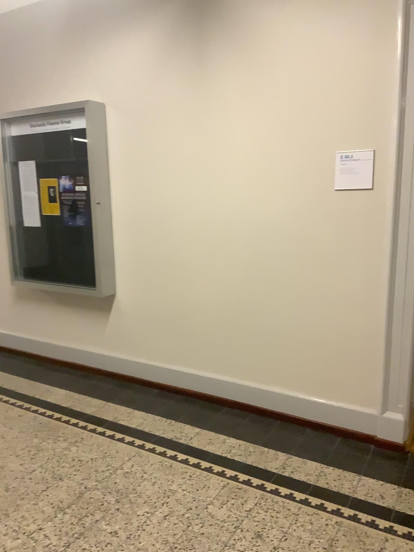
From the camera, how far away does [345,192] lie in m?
2.69

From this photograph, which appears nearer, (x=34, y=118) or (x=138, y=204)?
(x=138, y=204)

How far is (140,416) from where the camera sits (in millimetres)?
3178

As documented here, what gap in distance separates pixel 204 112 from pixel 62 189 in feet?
4.70

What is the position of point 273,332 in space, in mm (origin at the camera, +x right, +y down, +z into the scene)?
(453, 416, 3076)

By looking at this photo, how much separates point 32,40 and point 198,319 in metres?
2.69

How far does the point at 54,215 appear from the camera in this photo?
3.90 m

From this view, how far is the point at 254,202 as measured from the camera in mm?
3002

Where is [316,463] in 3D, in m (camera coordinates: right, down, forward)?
(0.62, 1.09, 2.58)

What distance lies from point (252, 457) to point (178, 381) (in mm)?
1016

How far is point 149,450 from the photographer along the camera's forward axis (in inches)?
109

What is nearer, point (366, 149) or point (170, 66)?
point (366, 149)

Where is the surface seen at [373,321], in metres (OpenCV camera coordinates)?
(0.99, 0.30, 2.72)

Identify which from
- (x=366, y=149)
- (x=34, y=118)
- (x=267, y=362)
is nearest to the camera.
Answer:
(x=366, y=149)

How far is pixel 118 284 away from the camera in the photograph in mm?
3723

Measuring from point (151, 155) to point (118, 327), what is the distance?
1424 millimetres

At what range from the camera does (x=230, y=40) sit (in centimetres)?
291

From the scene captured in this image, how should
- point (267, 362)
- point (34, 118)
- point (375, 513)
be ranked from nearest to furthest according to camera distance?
point (375, 513) < point (267, 362) < point (34, 118)

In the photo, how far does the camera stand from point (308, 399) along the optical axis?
3.01 m

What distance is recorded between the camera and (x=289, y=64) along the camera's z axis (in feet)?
9.00

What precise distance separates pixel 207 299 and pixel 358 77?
1.71 m

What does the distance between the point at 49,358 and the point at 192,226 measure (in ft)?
6.71
